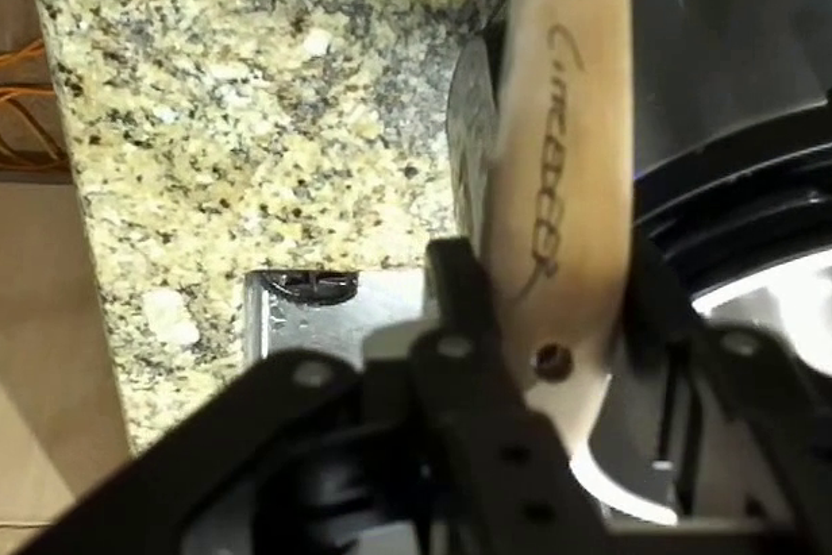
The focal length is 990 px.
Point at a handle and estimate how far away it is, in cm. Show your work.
Pixel: (572, 37)
Edge pixels: (502, 86), (629, 90)
Size in pixels = √((629 − 502)² + (90 − 86)²) = 127 px
True size ≈ 2.0 cm
Distance from the camera = focal length × true size / size in pixels = 990 × 2.0 / 127 = 15.6 cm
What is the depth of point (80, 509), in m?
0.10
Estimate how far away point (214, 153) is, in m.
0.55
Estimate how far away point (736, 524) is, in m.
0.10
